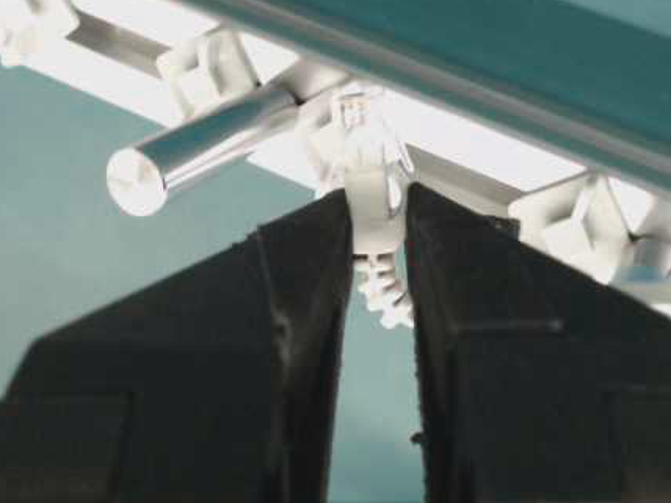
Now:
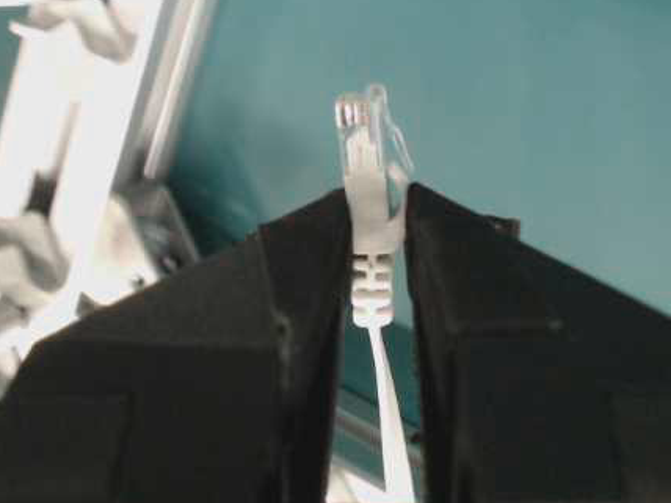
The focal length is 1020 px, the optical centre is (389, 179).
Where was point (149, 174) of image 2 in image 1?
out of view
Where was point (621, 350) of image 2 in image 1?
on the gripper
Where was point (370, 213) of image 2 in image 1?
moved
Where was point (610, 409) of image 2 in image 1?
on the gripper
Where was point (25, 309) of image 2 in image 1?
out of view
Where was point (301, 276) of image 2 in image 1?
on the gripper
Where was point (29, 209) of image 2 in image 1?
out of view
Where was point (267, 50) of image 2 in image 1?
out of view
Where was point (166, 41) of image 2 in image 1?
out of view
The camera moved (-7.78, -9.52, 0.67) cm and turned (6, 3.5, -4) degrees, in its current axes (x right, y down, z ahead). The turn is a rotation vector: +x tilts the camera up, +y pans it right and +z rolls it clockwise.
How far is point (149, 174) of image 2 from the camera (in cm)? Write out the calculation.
In image 1: out of view, so can't triangulate
Depth: about 24.7 cm
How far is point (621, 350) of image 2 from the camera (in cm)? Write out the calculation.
In image 1: it moves with the camera, so can't triangulate
Depth: about 8.7 cm
